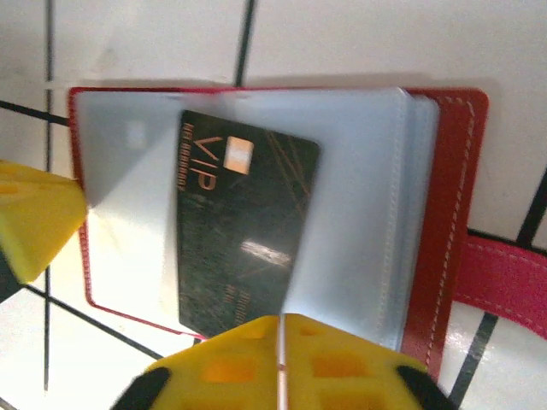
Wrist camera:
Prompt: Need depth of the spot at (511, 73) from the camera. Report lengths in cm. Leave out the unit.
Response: 9.0

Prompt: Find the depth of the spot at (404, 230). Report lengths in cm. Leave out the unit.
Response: 9.8

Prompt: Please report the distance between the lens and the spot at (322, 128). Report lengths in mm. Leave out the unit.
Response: 102

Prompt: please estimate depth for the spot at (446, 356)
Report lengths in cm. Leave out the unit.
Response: 11.0

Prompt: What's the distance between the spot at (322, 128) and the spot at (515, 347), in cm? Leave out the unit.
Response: 8.9

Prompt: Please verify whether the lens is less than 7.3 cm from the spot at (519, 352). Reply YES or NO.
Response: NO

